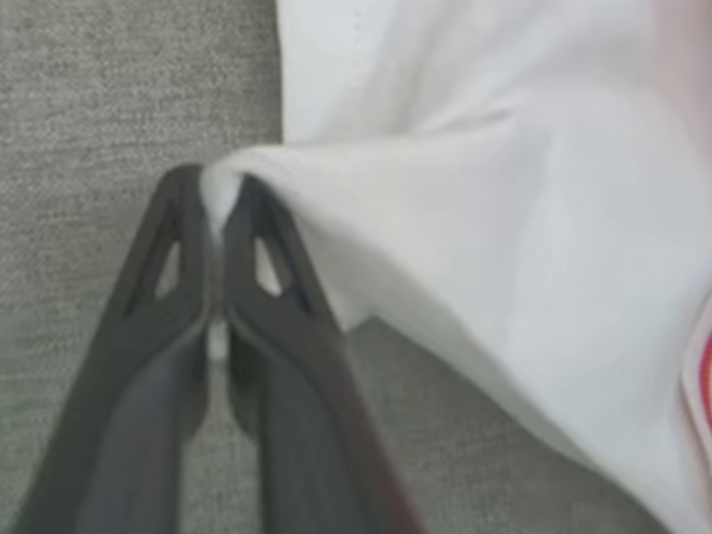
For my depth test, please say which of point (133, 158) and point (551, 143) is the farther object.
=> point (551, 143)
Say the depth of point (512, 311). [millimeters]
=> Roughly 142 mm from the viewpoint.
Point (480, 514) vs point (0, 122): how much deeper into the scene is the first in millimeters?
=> About 38 mm further away.
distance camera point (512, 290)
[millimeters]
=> About 142 mm.
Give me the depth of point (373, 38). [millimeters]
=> Somewhere near 134 mm.
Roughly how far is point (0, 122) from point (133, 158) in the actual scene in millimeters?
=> ~21 mm
